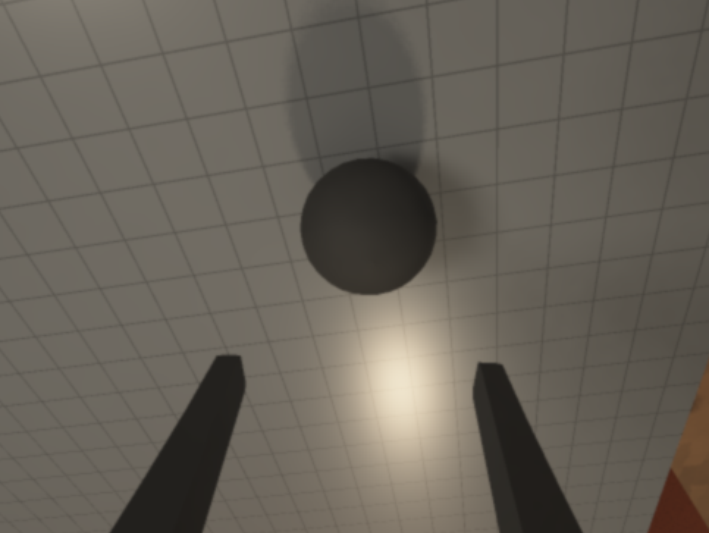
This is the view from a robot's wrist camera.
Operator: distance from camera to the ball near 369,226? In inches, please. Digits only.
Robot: 6.4
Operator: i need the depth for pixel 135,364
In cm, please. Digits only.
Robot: 27.5
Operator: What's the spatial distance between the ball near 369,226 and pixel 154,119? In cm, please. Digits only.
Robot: 10.6
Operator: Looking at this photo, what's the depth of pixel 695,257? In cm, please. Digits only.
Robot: 23.2
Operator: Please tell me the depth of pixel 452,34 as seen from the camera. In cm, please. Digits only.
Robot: 17.5
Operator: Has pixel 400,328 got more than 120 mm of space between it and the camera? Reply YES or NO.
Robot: YES
